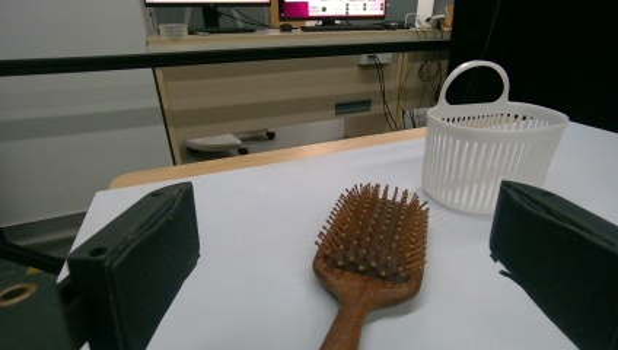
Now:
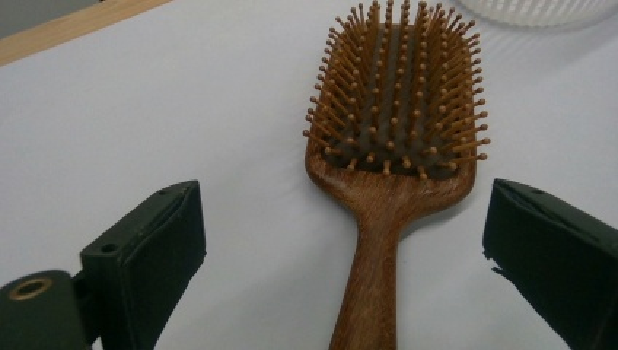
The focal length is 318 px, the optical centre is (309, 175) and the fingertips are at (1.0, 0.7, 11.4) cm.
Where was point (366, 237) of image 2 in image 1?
[344, 307]
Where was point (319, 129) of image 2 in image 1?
[326, 245]
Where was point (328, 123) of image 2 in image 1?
[330, 240]
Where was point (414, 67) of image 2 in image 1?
[384, 216]
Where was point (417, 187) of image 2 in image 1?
[381, 285]
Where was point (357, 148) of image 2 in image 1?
[346, 256]
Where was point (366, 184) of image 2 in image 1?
[349, 279]
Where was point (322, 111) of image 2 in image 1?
[328, 233]
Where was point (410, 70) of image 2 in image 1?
[382, 217]
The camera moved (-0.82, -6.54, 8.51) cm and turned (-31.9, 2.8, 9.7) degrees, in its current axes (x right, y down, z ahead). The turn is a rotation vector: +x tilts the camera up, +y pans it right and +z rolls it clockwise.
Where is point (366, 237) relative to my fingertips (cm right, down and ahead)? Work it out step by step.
Same point in image 1: (344, 307)
Lens distortion: small
With the camera's turn undone = (344, 307) rotated by (31.9, -2.8, -9.7) degrees = (332, 117)
Parallax in y = 117 - 237 = -120 px
Pixels from centre = 117 - 175 = -58 px
Depth = (focal length · move down - pixels from centre · move ahead) / parallax = (318 · (-6.54) - (-58) · 8.51) / (-120) = (-2079.72 - (-493.58)) / (-120) = -1586.14 / (-120) = 13.2 cm
Right of the camera = (x - centre x) · depth / focal length = (366 - 309) · 13.2 / 318 = 2.4 cm
Down from the camera = (y - centre y) · depth / focal length = (237 - 175) · 13.2 / 318 = 2.6 cm
From the fingertips = (right, down, depth) - fingertips = (2.4, 2.6, 13.2) - (1.0, 0.7, 11.4) = (1.4, 1.9, 1.8) cm
Would the fingertips close on that exact spot? no
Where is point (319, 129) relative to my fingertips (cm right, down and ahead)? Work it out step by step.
Same point in image 1: (326, 245)
Lens distortion: small
With the camera's turn undone = (326, 245) rotated by (31.9, -2.8, -9.7) degrees = (307, 61)
Parallax in y = 61 - 129 = -68 px
Pixels from centre = 61 - 175 = -114 px
Depth = (focal length · move down - pixels from centre · move ahead) / parallax = (318 · (-6.54) - (-114) · 8.51) / (-68) = (-2079.72 - (-970.14)) / (-68) = -1109.58 / (-68) = 16.3 cm
Right of the camera = (x - centre x) · depth / focal length = (319 - 309) · 16.3 / 318 = 0.5 cm
Down from the camera = (y - centre y) · depth / focal length = (129 - 175) · 16.3 / 318 = -2.4 cm
From the fingertips = (right, down, depth) - fingertips = (0.5, -2.4, 16.3) - (1.0, 0.7, 11.4) = (-0.5, -3.1, 4.9) cm
Would the fingertips close on that exact spot? no
